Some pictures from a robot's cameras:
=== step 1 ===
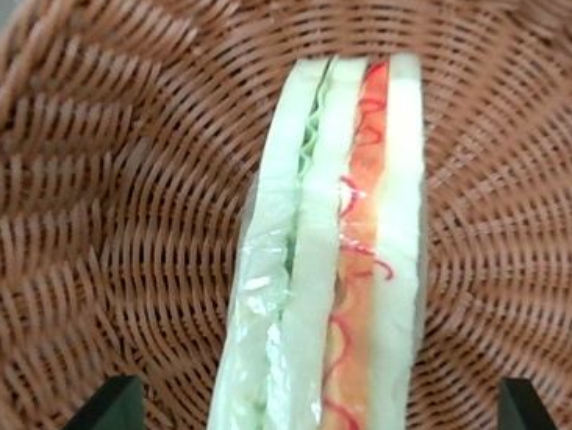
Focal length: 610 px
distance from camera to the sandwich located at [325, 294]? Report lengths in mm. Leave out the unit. 158
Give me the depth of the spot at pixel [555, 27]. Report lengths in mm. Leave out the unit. 216
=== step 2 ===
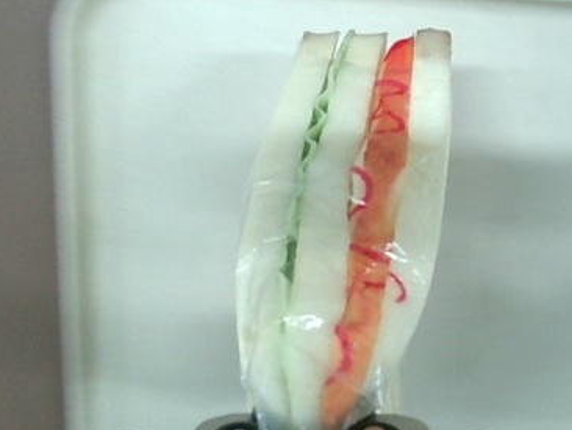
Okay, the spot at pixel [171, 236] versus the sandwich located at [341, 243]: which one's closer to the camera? sandwich located at [341, 243]
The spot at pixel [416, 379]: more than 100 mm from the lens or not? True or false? true
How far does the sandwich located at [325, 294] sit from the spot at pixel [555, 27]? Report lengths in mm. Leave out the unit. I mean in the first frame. 142
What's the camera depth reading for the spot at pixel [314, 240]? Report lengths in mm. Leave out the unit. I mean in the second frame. 149
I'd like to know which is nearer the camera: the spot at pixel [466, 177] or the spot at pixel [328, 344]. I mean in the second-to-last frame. spot at pixel [328, 344]
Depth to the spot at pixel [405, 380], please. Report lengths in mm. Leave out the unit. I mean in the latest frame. 274
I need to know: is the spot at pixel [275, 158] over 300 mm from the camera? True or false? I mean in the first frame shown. false
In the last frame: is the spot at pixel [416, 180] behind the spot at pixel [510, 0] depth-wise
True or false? false
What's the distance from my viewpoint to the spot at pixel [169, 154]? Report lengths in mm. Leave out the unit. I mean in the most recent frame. 261
